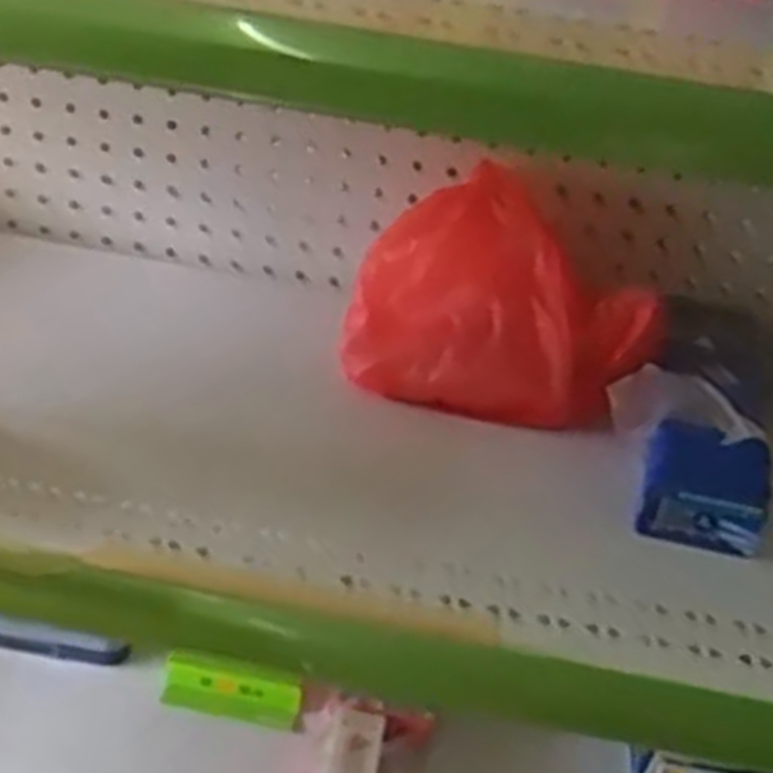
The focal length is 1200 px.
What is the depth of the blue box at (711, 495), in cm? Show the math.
Edge pixels: (644, 471), (770, 499)
Physical size ≈ 7.3 cm
Apparent size = √((770 - 644)² + (499 - 471)²) = 129 px
Distance from the camera = focal length · physical size / apparent size = 1200 · 7.3 / 129 = 67.9 cm
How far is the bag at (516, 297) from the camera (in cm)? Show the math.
Edge pixels: (381, 231), (602, 419)
Physical size ≈ 18.2 cm
Apparent size = √((602 - 381)² + (419 - 231)²) = 290 px
Distance from the camera = focal length · physical size / apparent size = 1200 · 18.2 / 290 = 75.3 cm
